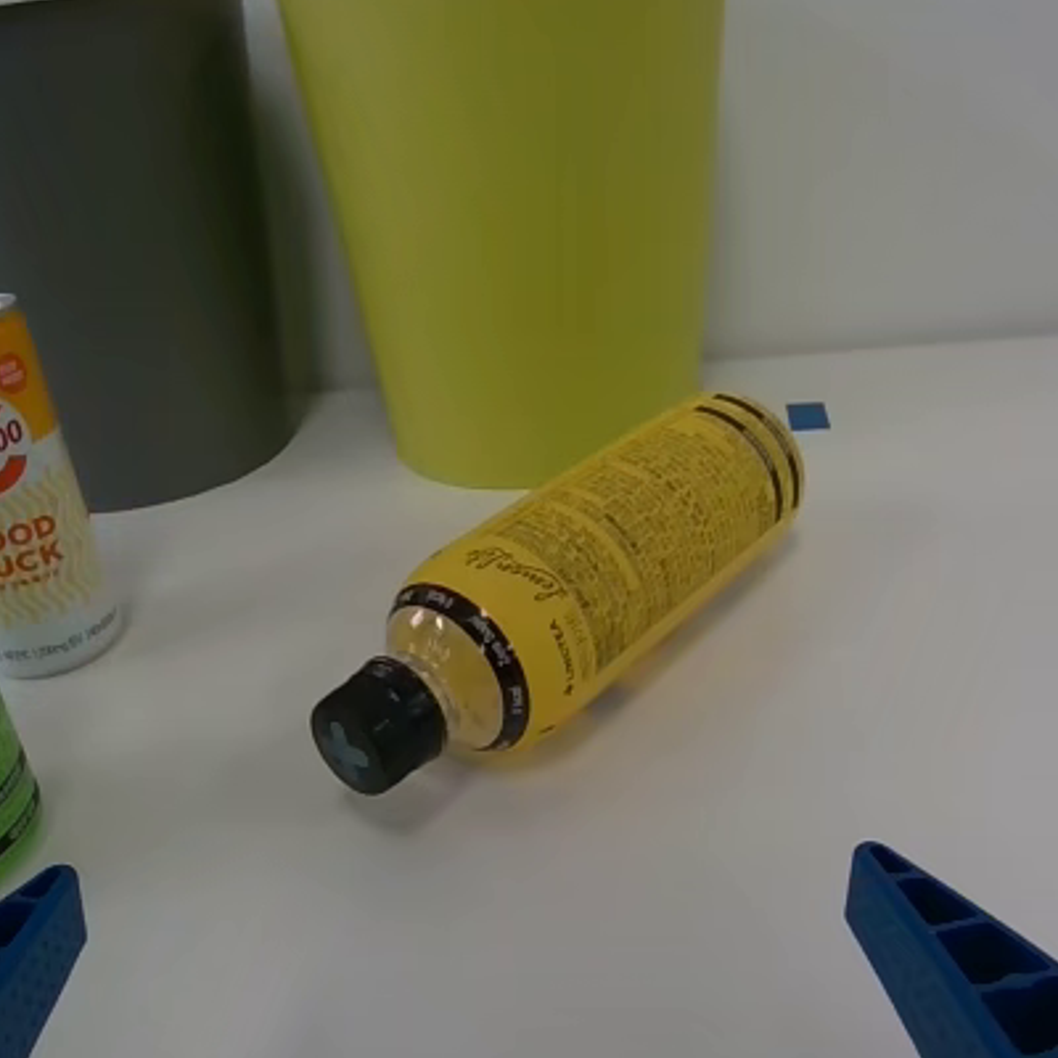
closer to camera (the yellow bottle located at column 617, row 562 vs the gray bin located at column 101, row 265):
The yellow bottle
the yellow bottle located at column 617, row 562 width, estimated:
6.1 centimeters
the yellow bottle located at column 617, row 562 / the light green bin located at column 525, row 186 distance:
18.7 centimeters
